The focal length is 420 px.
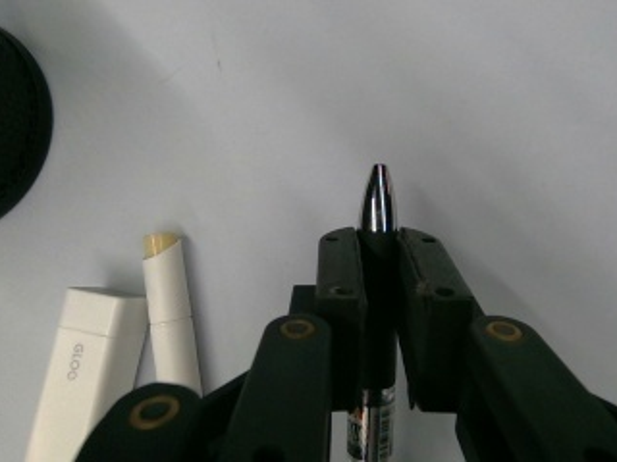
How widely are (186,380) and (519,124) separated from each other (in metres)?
0.135

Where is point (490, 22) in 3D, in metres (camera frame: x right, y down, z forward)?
(0.062, -0.071, 0.138)

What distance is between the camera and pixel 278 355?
6.4cm

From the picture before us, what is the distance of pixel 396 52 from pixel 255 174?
0.064 meters

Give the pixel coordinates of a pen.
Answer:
[380,197]

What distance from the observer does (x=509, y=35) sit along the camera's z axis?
0.449 ft

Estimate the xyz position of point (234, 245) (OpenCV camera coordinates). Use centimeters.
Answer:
(-2.5, 0.5, 14.2)

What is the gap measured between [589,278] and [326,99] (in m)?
0.103

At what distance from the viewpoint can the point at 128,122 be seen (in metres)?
0.152

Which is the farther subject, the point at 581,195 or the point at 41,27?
the point at 41,27

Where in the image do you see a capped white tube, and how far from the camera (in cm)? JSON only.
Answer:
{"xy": [85, 370], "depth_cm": 12.4}

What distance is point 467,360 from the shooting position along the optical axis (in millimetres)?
68

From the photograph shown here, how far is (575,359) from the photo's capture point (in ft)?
0.410

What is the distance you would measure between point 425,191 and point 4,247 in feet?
0.484

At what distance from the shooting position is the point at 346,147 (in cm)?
14.1

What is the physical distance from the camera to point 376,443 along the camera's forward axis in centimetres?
9.7

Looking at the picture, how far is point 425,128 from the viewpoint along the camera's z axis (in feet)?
0.452
